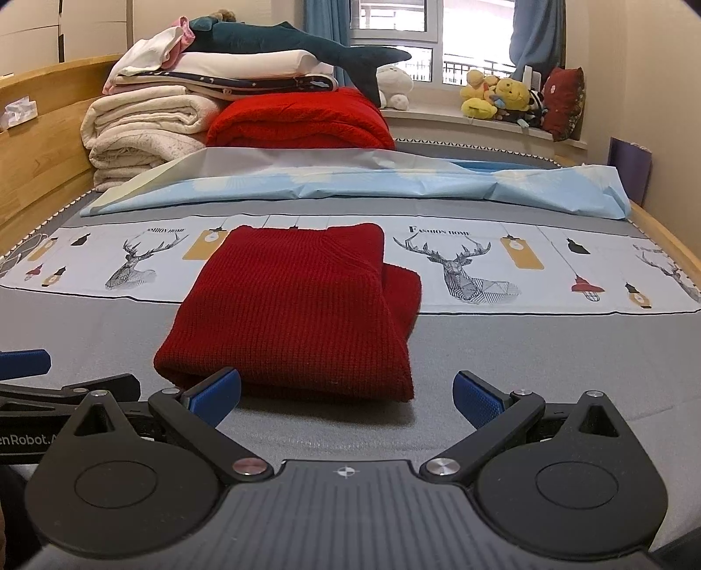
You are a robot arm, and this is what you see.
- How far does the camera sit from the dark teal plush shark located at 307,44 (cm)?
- approx. 86.0 cm
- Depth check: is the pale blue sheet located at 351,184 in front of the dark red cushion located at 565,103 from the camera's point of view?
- yep
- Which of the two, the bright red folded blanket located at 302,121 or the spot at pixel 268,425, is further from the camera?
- the bright red folded blanket located at 302,121
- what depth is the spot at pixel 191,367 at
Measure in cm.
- approx. 28.2 cm
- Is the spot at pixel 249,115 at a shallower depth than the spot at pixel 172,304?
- nope
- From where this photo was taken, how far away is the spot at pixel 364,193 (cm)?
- approx. 76.6 cm
